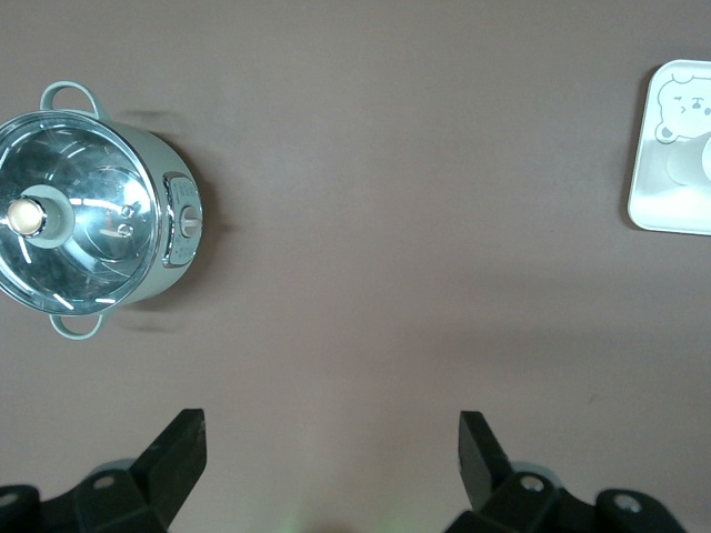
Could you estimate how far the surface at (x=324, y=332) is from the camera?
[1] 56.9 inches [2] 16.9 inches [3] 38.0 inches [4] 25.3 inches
4

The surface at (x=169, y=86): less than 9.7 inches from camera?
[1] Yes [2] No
2

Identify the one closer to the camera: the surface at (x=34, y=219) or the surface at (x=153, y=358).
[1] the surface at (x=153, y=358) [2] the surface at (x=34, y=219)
2

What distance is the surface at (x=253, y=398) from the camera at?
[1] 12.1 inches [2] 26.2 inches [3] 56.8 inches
2

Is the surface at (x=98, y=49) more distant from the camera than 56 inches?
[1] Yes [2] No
2

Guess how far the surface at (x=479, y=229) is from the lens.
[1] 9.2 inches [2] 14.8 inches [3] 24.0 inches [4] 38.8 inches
3

